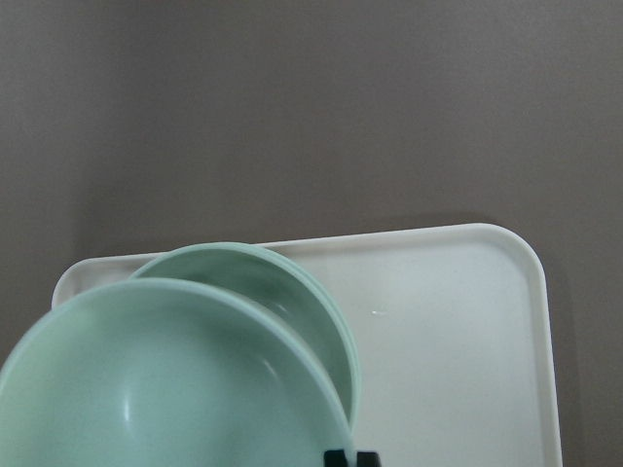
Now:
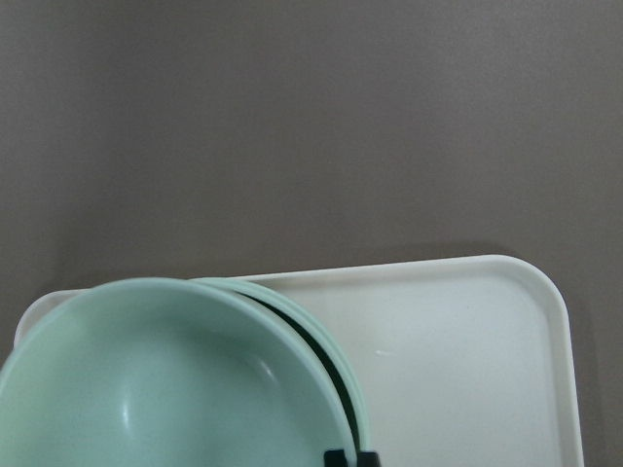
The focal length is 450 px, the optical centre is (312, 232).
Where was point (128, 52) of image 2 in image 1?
[149, 40]
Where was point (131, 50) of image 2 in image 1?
[151, 38]
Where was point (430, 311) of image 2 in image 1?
[421, 275]
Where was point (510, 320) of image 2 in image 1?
[494, 283]
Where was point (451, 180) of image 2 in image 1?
[441, 156]
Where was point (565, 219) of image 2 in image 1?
[545, 191]
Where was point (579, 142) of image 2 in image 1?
[560, 120]
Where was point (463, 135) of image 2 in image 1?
[453, 115]
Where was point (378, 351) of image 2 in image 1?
[374, 311]
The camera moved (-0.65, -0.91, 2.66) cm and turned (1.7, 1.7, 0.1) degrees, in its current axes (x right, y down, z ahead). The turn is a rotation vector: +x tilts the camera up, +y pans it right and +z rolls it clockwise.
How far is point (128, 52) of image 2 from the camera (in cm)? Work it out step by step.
Match in image 1: (149, 40)
Lens distortion: small
Without the rotation = (149, 40) rotated by (-1.7, -1.7, -0.1) degrees = (135, 54)
Parallax in x = 135 − 128 = 7 px, too small to triangulate
Estimated depth ≈ 27.4 cm
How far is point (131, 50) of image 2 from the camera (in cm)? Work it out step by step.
Match in image 1: (151, 38)
Lens distortion: small
Without the rotation = (151, 38) rotated by (-1.7, -1.7, -0.1) degrees = (138, 52)
Parallax in x = 138 − 131 = 7 px, too small to triangulate
Estimated depth ≈ 27.3 cm
